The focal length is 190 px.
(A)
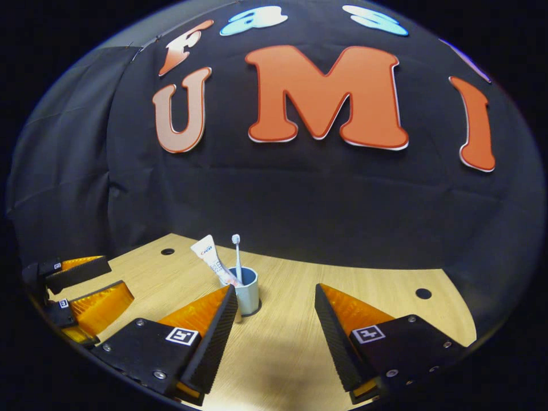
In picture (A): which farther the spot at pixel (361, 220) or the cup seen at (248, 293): the spot at pixel (361, 220)
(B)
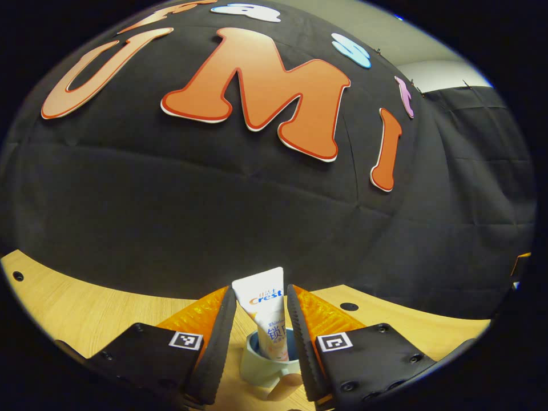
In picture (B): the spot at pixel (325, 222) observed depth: 44 cm
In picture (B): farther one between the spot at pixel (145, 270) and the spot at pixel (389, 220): the spot at pixel (389, 220)
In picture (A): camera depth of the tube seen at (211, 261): 31 cm
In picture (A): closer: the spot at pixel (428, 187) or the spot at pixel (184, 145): the spot at pixel (428, 187)
